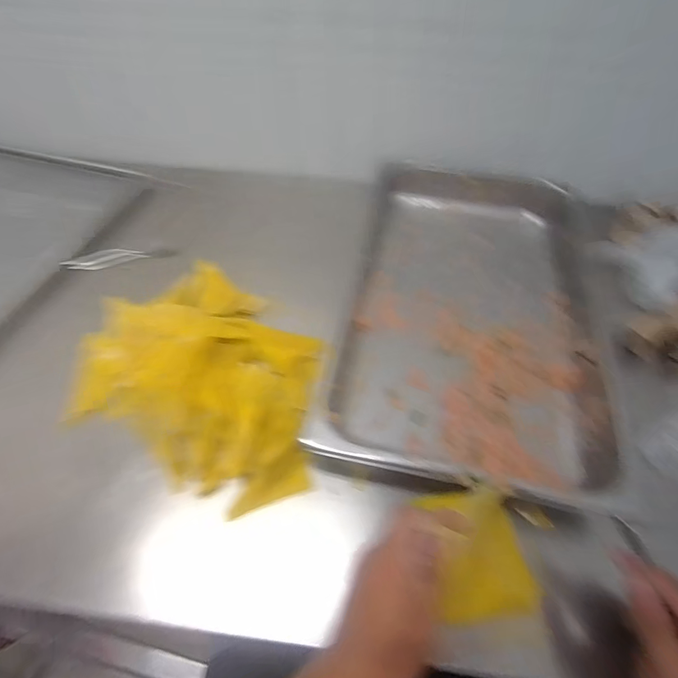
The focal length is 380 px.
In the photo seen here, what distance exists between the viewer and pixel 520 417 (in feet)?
1.424

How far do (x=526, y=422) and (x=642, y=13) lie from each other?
56.2 centimetres

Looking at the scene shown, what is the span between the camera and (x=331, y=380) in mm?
415

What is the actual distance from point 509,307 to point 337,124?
47.2cm

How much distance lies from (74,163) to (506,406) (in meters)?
0.934

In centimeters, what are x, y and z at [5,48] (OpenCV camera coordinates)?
(-60.0, -52.3, 69.3)

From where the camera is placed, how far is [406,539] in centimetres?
27.5

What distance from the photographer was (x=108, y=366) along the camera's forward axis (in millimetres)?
442

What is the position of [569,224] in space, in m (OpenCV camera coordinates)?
(0.360, -0.179, 0.600)

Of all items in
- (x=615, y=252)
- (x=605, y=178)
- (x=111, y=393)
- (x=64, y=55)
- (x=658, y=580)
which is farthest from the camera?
(x=64, y=55)

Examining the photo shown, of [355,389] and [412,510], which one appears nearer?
[412,510]

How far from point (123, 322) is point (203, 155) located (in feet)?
1.628

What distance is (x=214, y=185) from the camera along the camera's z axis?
81.1cm

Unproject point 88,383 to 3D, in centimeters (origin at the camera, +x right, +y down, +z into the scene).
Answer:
(-28.3, 5.0, 43.4)

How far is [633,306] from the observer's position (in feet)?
1.797

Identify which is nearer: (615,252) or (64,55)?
(615,252)

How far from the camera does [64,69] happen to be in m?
0.735

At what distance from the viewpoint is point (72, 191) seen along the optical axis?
0.729 meters

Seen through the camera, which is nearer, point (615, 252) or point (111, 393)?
point (111, 393)

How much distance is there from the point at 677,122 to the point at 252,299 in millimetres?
624

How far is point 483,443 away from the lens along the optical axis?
1.335 feet

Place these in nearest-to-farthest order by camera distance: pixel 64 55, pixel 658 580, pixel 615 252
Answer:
pixel 658 580
pixel 615 252
pixel 64 55

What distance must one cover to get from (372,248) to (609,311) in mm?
352
